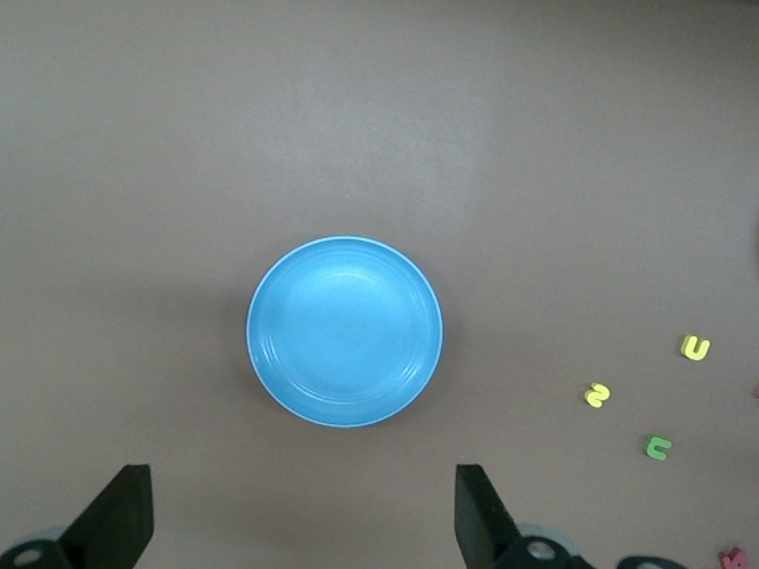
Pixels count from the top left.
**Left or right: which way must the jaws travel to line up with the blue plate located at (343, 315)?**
right

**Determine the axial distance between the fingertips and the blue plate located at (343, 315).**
approximately 37.5 centimetres

